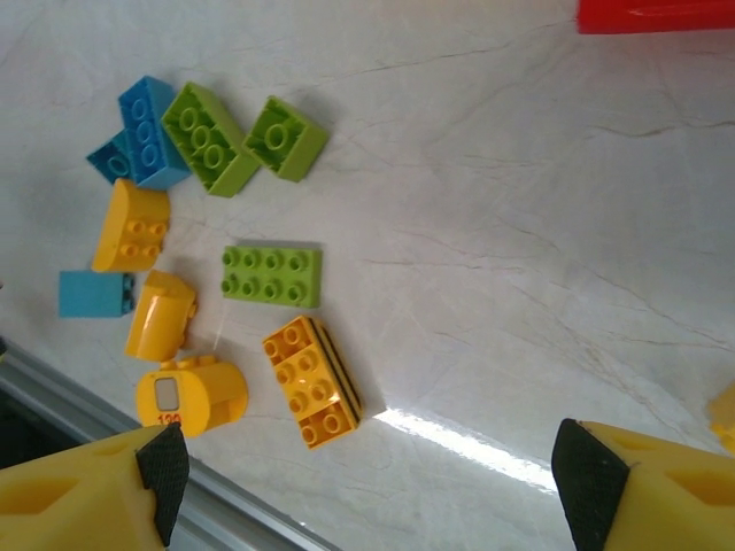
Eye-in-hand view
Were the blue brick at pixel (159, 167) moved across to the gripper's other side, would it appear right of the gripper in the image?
yes

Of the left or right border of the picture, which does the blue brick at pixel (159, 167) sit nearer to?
left

